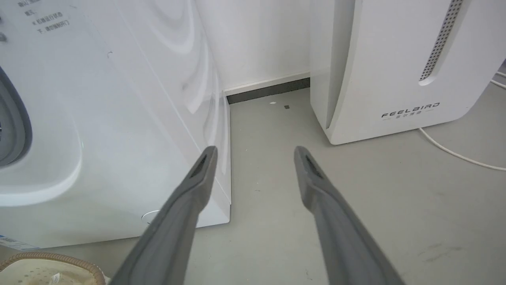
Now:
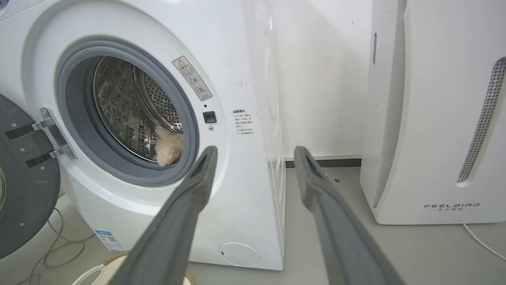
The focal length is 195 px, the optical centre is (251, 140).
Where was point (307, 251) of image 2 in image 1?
[258, 192]
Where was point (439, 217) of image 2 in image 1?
[395, 126]
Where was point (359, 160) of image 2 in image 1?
[307, 79]
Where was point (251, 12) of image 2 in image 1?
out of view
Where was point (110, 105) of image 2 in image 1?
out of view
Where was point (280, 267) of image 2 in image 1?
[227, 219]
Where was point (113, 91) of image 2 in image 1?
out of view
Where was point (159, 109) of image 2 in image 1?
out of view
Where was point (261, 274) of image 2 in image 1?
[208, 231]
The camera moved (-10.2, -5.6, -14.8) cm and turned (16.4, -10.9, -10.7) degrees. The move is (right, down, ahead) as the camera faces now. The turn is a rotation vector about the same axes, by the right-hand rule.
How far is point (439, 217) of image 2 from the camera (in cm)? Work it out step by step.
Match in image 1: (395, 126)
Lens distortion: too large to triangulate
Depth by eye: about 55.9 cm
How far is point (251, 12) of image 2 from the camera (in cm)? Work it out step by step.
Match in image 1: out of view, so can't triangulate
Depth by eye: about 29.8 cm
